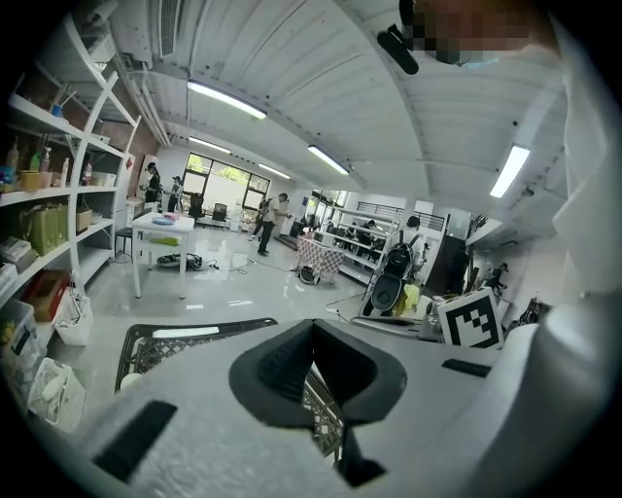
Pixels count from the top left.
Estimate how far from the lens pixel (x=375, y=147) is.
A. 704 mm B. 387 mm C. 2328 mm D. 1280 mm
C
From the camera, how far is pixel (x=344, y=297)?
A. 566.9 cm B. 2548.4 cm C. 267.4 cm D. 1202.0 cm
C
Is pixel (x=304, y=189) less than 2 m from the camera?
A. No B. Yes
A
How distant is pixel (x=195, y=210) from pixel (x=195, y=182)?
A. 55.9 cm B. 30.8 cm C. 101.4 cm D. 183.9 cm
C
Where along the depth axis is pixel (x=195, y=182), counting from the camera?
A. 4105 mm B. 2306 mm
A
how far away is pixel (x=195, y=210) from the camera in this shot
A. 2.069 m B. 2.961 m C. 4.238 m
C
